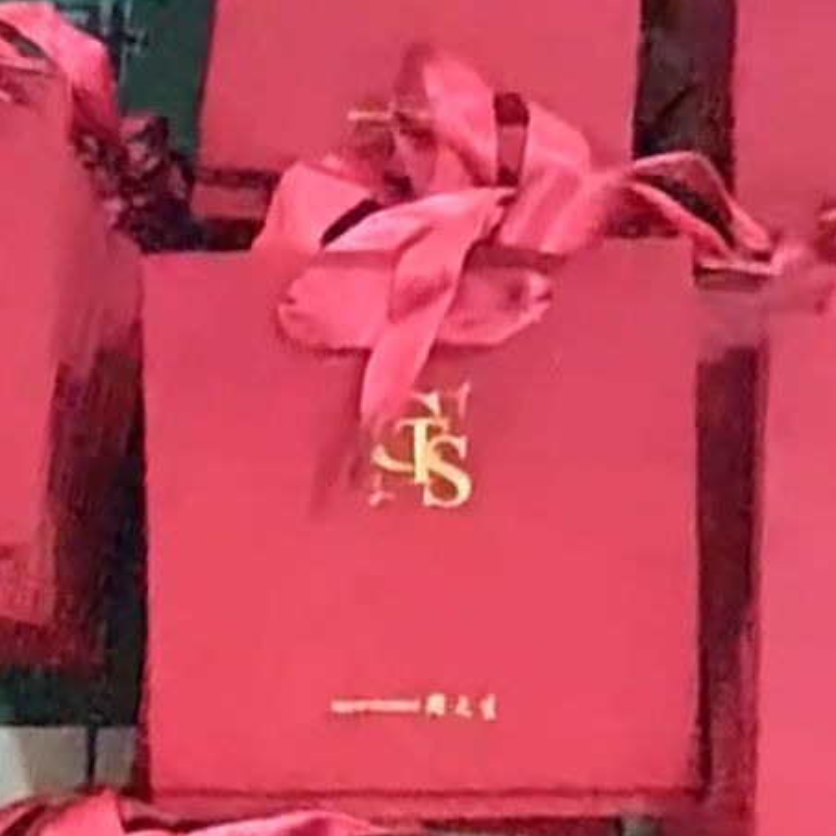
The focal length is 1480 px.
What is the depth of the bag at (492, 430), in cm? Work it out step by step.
Opposite edges: (434, 50), (434, 804)
Physical span ≈ 19.3 cm
Apparent span = 804 - 50 = 754 px
Depth = focal length × physical span / apparent span = 1480 × 19.3 / 754 = 37.9 cm
